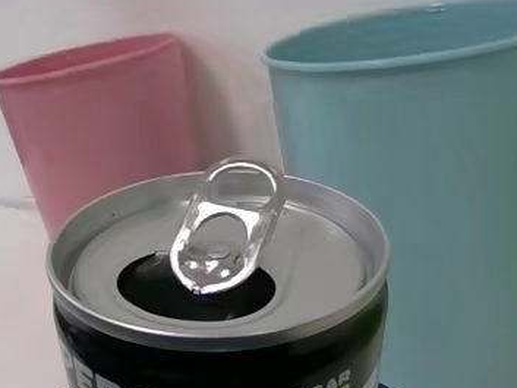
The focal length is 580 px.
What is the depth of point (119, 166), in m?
0.455
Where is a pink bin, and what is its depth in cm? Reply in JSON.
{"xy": [79, 126], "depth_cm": 43.7}
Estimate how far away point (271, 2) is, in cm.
44.6
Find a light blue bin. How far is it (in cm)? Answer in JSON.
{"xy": [460, 139], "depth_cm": 25.9}
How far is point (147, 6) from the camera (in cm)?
51.7
